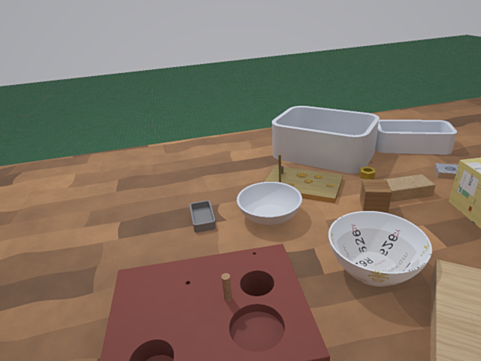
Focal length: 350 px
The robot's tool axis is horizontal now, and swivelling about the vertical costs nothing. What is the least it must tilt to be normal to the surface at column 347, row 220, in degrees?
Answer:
15 deg
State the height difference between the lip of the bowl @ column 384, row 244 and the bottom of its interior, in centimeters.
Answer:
4.7 centimeters
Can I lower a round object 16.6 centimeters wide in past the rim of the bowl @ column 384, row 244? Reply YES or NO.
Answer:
NO
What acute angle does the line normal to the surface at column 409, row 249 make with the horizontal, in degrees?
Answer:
33 deg
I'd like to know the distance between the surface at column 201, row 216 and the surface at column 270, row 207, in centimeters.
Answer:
11.7 centimeters
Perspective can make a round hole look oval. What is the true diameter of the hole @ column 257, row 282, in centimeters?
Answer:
3.8 centimeters
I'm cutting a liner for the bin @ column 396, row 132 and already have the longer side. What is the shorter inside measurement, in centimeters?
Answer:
6.5 centimeters
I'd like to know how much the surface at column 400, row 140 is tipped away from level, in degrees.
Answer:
90 deg
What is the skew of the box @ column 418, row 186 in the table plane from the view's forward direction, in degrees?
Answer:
84 deg
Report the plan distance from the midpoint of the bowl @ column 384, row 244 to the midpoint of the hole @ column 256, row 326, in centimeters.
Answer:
19.0 centimeters
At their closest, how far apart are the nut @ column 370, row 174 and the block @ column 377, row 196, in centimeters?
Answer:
6.6 centimeters
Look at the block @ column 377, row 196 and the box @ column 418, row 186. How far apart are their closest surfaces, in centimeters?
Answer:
0.5 centimeters
